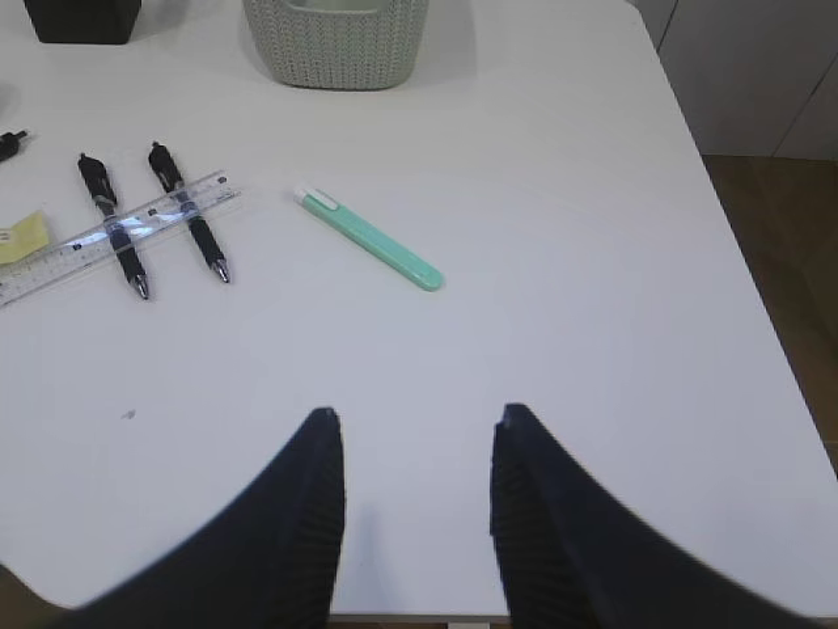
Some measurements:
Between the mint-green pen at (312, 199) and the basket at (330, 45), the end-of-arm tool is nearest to the mint-green pen.
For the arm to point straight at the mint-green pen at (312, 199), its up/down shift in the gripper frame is 5.6 cm down.
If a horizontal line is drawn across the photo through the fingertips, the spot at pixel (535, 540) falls below it.
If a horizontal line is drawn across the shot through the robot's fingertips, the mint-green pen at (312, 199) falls above it.
